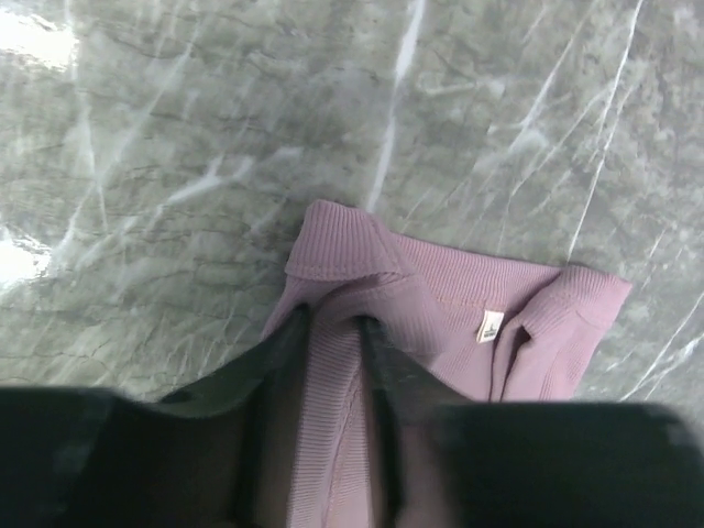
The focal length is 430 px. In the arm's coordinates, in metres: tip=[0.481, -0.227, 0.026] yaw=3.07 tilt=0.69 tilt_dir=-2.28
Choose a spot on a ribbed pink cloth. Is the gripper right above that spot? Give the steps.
Ribbed pink cloth: pixel (350, 268)
Going straight down, the gripper lands at: (332, 317)
Gap right in the picture ≈ 0.006 m
Gap up in the picture ≈ 0.018 m
Picture right, in the arm's axes = (cos(yaw), sin(yaw)) = (cos(3.07), sin(3.07)) = (-0.997, 0.072)
Picture up, in the arm's axes = (-sin(yaw), cos(yaw)) = (-0.072, -0.997)
Move = gap right * picture right + gap up * picture up = 0.006 * (-0.997, 0.072) + 0.018 * (-0.072, -0.997) = (-0.007, -0.018) m
New position = tip + move = (0.481, -0.227) + (-0.007, -0.018) = (0.474, -0.245) m
Distance to move = sqrt((-0.007)^2 + (-0.018)^2) = 0.019 m
Lined up (within 0.02 m)? 0.019 < 0.02, so yes
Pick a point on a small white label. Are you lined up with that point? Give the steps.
Small white label: pixel (490, 327)
Going straight down, the gripper lands at: (332, 317)
Gap right in the picture ≈ 0.076 m
Gap up in the picture ≈ -0.022 m
Picture right, in the arm's axes = (cos(yaw), sin(yaw)) = (cos(3.07), sin(3.07)) = (-0.997, 0.072)
Picture up, in the arm's axes = (-sin(yaw), cos(yaw)) = (-0.072, -0.997)
Move = gap right * picture right + gap up * picture up = 0.076 * (-0.997, 0.072) + (-0.022) * (-0.072, -0.997) = (-0.074, 0.027) m
New position = tip + move = (0.481, -0.227) + (-0.074, 0.027) = (0.407, -0.200) m
Distance to move = sqrt((-0.074)^2 + 0.027^2) = 0.079 m
Lined up (within 0.02 m)? 0.079 >= 0.02, so no
